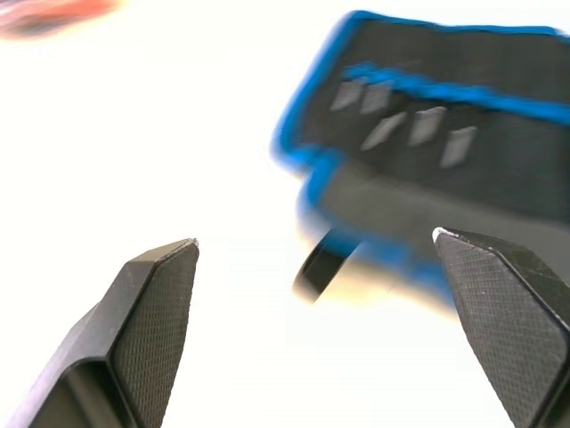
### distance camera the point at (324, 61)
The distance between the lens and the point at (324, 61) is 229 millimeters.

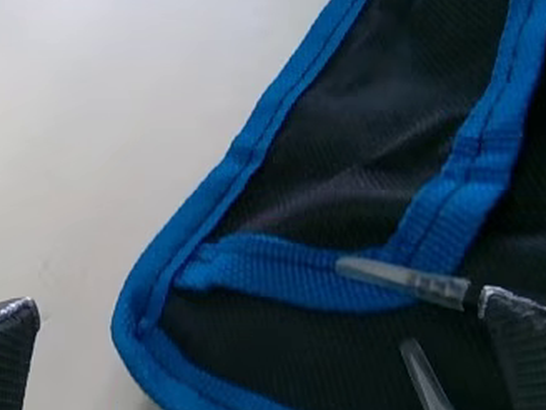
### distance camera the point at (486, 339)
The distance between the lens and the point at (486, 339) is 104 millimeters.

